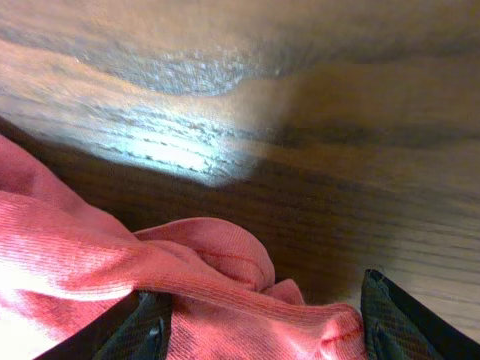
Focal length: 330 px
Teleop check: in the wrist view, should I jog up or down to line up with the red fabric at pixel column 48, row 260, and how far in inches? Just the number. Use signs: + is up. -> 0.6
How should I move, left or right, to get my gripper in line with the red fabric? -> left
